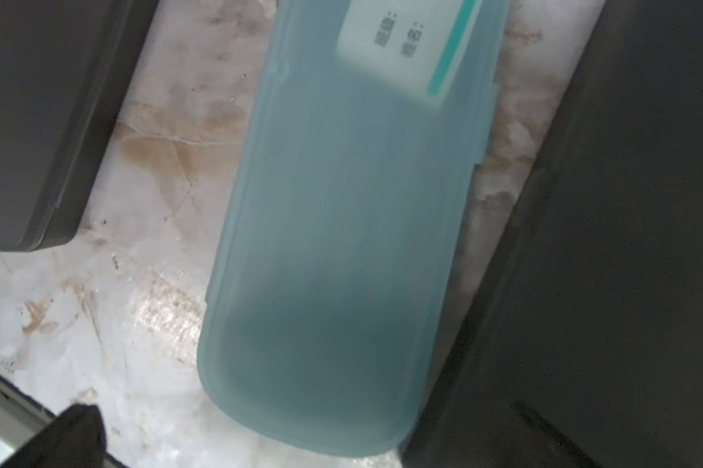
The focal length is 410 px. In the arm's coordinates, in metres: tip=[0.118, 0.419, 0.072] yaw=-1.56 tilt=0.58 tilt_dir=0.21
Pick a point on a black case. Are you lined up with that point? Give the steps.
Black case: at (634, 294)
Spot straight below the gripper: (317, 373)
Offset right in the picture ≈ 0.091 m
Offset up in the picture ≈ 0.025 m
Picture right, in the arm's axes = (cos(yaw), sin(yaw)) = (cos(-1.56), sin(-1.56)) = (0.011, -1.000)
Picture up, in the arm's axes = (-sin(yaw), cos(yaw)) = (1.000, 0.011)
Move = offset right · picture right + offset up · picture up = 0.091 · (0.011, -1.000) + 0.025 · (1.000, 0.011) = (0.026, -0.091) m
New position = tip + move = (0.118, 0.419) + (0.026, -0.091) = (0.144, 0.328) m
Length of the move = √(0.026² + (-0.091)²) = 0.095 m
Lined up (within 0.02 m)? 0.095 ≥ 0.02, so no
